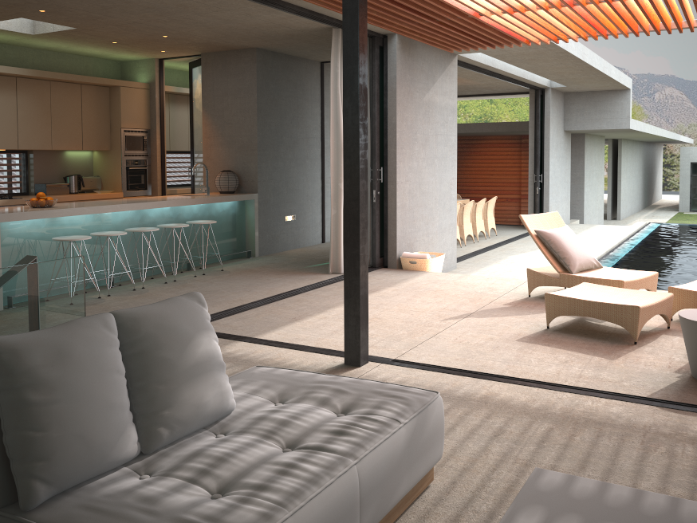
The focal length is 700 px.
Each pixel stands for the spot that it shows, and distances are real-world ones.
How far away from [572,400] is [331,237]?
4.68m

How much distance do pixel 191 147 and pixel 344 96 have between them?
23.1 ft

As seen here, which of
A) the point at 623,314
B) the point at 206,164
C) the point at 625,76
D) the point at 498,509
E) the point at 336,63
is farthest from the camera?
the point at 625,76

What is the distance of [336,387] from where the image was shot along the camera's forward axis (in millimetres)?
3090

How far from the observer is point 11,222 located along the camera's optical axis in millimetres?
6712

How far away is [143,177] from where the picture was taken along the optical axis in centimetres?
1072

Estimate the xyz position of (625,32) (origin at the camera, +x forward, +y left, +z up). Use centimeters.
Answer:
(779, -311, 257)

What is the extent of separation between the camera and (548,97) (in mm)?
15799

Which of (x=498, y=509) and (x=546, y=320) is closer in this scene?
(x=498, y=509)

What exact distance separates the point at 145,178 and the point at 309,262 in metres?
3.20

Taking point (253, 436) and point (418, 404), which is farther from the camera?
point (418, 404)

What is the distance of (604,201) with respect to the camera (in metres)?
37.7

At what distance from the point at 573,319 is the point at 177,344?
450 cm

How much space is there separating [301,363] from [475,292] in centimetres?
313

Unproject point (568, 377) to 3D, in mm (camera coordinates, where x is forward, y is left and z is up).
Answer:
(4646, -1406, -737)

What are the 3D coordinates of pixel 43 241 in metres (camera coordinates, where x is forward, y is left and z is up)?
(7.05, 3.08, 0.20)

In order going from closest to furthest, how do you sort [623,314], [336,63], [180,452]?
[180,452]
[623,314]
[336,63]

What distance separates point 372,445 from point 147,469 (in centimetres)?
76

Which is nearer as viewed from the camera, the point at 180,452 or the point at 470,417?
the point at 180,452

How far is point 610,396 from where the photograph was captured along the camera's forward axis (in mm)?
4220

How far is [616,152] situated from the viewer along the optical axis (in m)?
26.8

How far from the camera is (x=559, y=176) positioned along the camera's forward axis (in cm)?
1693

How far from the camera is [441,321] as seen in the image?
6.17 m
